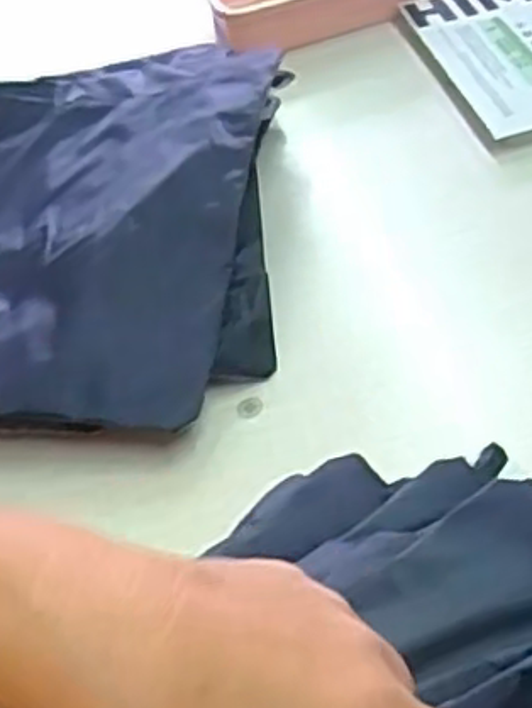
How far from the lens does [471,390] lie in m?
0.501

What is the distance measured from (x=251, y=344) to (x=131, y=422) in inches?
3.06

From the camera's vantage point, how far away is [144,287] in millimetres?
523

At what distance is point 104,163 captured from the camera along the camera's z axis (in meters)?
0.634

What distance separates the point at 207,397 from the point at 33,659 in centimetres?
29.6

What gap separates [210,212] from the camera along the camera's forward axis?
1.794 feet

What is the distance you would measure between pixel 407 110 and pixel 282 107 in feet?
0.310

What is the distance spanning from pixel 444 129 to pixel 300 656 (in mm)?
488

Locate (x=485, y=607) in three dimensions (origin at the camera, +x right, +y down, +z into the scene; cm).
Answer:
(7.1, 8.1, 31.0)

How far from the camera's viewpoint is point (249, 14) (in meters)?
0.761

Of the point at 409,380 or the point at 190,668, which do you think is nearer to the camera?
the point at 190,668

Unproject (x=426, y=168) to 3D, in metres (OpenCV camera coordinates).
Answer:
(0.105, -0.122, 0.634)

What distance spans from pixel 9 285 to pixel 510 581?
1.188 ft

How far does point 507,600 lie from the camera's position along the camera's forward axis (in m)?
0.312

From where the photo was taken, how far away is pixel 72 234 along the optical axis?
1.908 ft

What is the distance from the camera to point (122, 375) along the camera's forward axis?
49.3cm

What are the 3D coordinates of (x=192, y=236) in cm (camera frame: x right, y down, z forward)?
(-3.9, -6.5, 54.1)

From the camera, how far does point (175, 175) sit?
56.6 centimetres

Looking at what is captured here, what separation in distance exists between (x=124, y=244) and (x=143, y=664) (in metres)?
0.359
